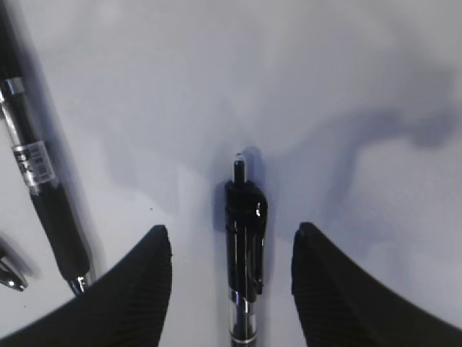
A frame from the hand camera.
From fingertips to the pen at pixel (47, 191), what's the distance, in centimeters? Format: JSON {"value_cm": 7.1}
